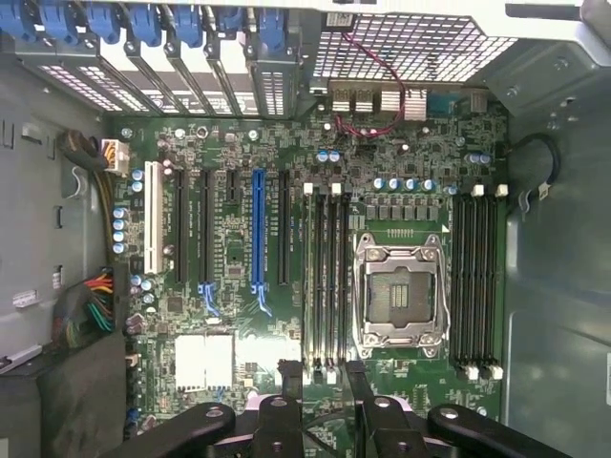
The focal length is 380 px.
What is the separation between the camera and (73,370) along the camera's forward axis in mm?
215

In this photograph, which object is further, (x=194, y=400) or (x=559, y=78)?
(x=194, y=400)

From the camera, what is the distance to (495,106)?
31.5cm

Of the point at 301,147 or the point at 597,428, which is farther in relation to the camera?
the point at 301,147

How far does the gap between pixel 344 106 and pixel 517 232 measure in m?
0.176

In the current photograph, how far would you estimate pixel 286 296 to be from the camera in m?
0.310

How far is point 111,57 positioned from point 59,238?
122mm

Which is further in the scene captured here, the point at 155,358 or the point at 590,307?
the point at 155,358

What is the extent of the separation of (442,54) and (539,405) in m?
0.259

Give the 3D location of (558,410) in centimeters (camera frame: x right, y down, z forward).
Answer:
(17.6, 12.3, 25.7)

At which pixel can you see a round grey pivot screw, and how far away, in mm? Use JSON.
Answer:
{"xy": [212, 415], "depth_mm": 97}

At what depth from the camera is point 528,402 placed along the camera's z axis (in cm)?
29.0

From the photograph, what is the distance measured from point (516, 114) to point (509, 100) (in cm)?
1.4

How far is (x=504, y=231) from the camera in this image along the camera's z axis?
1.041ft

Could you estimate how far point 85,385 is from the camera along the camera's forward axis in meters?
0.227

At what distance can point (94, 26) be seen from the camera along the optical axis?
180 millimetres

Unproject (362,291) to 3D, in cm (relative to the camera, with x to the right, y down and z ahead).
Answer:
(4.7, 4.8, 31.0)

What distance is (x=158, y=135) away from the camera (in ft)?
0.990
